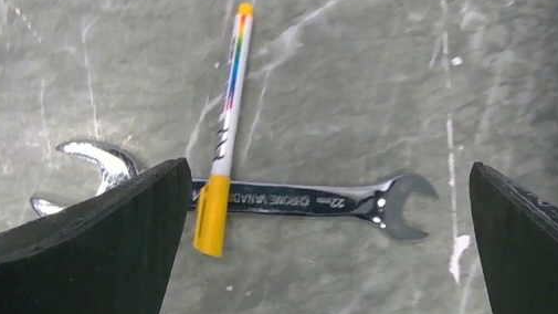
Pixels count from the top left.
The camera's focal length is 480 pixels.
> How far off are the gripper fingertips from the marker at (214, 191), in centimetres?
13 cm.
